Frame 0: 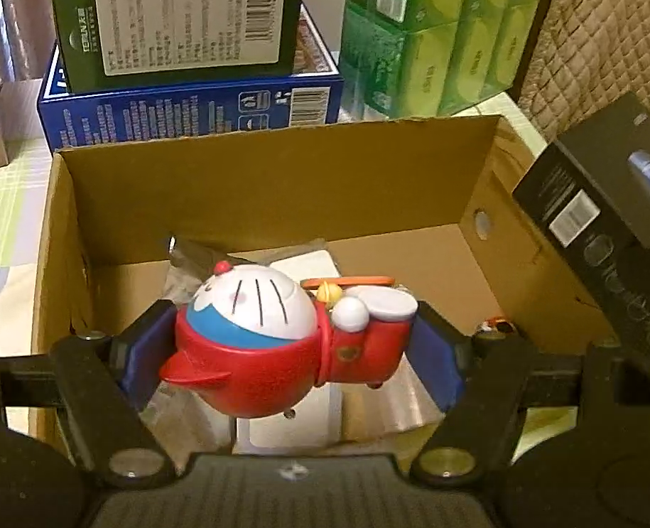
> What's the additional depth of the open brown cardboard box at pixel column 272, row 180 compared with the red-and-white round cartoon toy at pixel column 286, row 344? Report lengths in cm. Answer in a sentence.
The front-to-back separation from the red-and-white round cartoon toy at pixel column 286, row 344 back to the open brown cardboard box at pixel column 272, row 180 is 24.6 centimeters.
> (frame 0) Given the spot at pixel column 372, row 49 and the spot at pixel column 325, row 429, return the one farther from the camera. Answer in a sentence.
Between the spot at pixel column 372, row 49 and the spot at pixel column 325, row 429, the more distant from the lens is the spot at pixel column 372, row 49.
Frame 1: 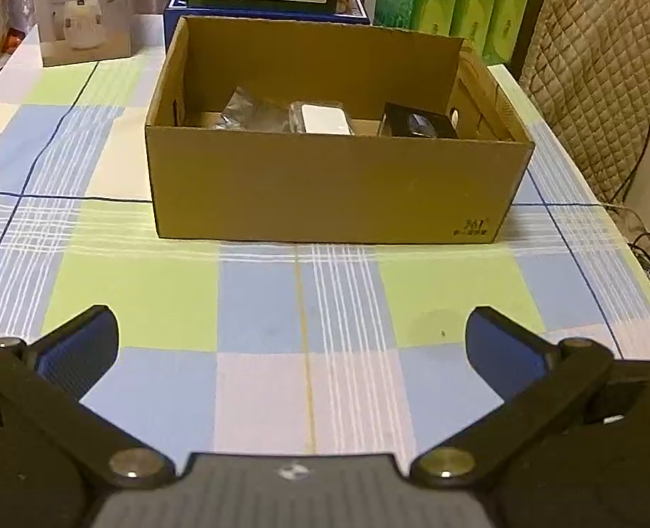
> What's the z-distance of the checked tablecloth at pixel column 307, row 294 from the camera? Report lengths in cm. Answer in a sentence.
In this image, the depth of the checked tablecloth at pixel column 307, row 294 is roughly 45.9 centimeters.
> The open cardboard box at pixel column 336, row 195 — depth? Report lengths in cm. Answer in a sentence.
The camera is separated from the open cardboard box at pixel column 336, row 195 by 45.1 centimeters.
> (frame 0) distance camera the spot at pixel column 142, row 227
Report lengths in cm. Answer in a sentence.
The estimated depth of the spot at pixel column 142, row 227 from the camera is 37.8 centimeters.
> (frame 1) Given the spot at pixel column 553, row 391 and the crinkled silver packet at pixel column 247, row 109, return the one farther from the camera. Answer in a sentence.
Measured from the camera, the farther of the spot at pixel column 553, row 391 and the crinkled silver packet at pixel column 247, row 109 is the crinkled silver packet at pixel column 247, row 109.
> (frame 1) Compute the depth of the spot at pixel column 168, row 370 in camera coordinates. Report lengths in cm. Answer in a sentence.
The spot at pixel column 168, row 370 has a depth from the camera of 39.0 centimeters.
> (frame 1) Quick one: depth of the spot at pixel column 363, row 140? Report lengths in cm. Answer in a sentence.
The spot at pixel column 363, row 140 has a depth from the camera of 40.8 centimeters.
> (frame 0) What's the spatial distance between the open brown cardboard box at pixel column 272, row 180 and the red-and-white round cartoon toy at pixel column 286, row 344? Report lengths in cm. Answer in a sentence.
The segment joining the open brown cardboard box at pixel column 272, row 180 and the red-and-white round cartoon toy at pixel column 286, row 344 has a length of 26.0 centimeters.
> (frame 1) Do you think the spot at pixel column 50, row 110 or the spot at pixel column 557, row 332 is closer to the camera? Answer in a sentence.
From the camera's viewpoint, the closer of the spot at pixel column 50, row 110 and the spot at pixel column 557, row 332 is the spot at pixel column 557, row 332.
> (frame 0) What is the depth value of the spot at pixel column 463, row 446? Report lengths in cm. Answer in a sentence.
From the lens, the spot at pixel column 463, row 446 is about 7.0 centimeters away.
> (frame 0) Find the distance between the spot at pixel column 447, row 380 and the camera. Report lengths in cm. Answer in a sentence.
The z-distance from the camera to the spot at pixel column 447, row 380 is 11.8 centimeters.
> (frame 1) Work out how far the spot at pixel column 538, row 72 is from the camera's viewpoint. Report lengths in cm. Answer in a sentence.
The distance from the camera to the spot at pixel column 538, row 72 is 87.0 centimeters.
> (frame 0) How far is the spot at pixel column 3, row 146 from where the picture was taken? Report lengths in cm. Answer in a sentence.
The depth of the spot at pixel column 3, row 146 is 44.2 centimeters.
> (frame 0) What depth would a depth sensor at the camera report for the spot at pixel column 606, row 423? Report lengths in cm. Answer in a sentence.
Along the camera's viewing axis, the spot at pixel column 606, row 423 is 6.8 centimeters out.
